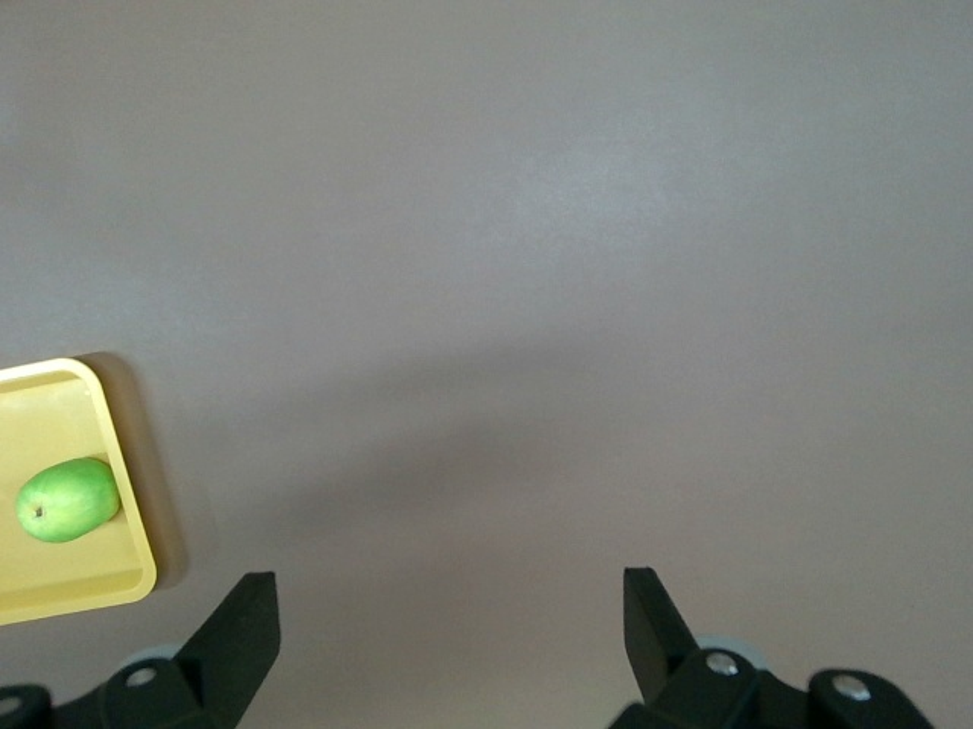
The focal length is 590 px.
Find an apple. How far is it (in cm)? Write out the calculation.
Pixel: (69, 498)
Opposite edges: (50, 467), (84, 534)
Size in pixels = sqrt((84 - 50)^2 + (534 - 467)^2) = 75 px
Physical size: about 7.4 cm
Depth = focal length * physical size / size in pixels = 590 * 7.4 / 75 = 58.2 cm
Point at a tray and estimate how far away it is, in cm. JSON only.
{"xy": [91, 585], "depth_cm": 62.7}
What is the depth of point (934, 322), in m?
0.551
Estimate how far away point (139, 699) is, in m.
0.097
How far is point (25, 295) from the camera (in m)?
0.592
